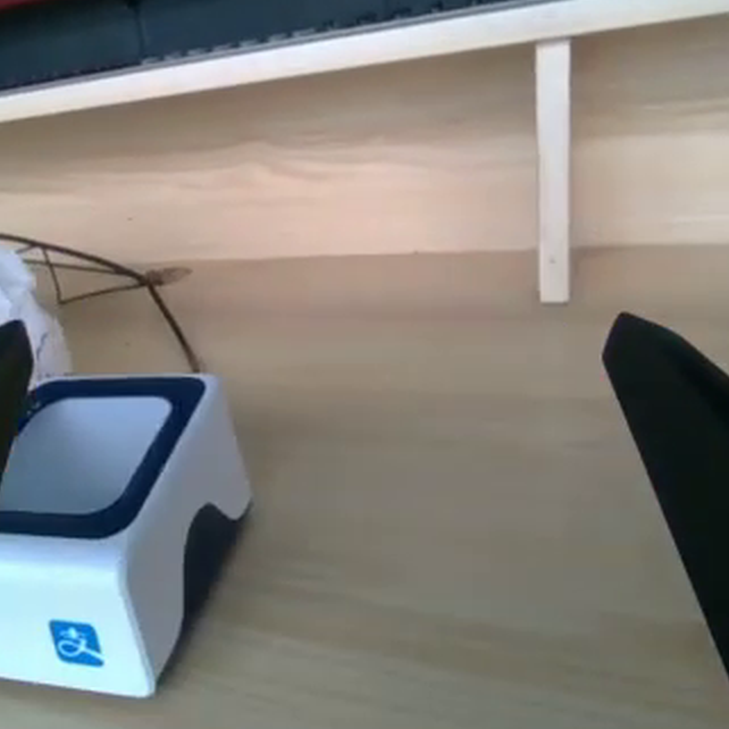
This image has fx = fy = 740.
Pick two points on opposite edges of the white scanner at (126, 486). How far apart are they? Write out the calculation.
Physical size: about 12.2 cm
Endpoints: (70, 686), (158, 378)
Apparent size = sqrt((158 - 70)^2 + (686 - 378)^2) = 320 px
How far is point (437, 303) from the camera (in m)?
0.492
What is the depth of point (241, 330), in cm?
52.3
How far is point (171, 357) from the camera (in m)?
0.509
